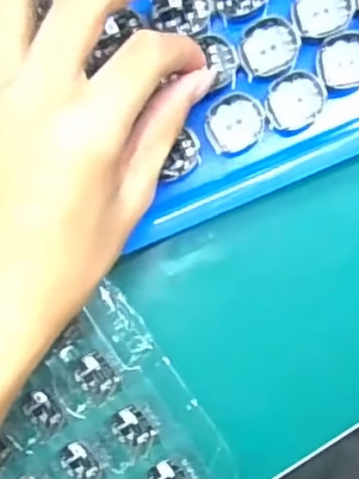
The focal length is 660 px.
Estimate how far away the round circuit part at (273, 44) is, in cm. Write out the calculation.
Edges: (269, 17), (269, 79)
Actual size ≈ 2.9 cm
Size in pixels = 79 - 17 = 62 px
Distance from the camera = focal length × actual size / size in pixels = 660 × 2.9 / 62 = 30.9 cm
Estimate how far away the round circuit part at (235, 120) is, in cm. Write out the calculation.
Edges: (235, 93), (235, 155)
Actual size ≈ 3.0 cm
Size in pixels = 155 - 93 = 62 px
Distance from the camera = focal length × actual size / size in pixels = 660 × 3.0 / 62 = 31.9 cm
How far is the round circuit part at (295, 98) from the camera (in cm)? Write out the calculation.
Edges: (295, 70), (295, 133)
Actual size ≈ 3.0 cm
Size in pixels = 133 - 70 = 63 px
Distance from the camera = focal length × actual size / size in pixels = 660 × 3.0 / 63 = 31.4 cm
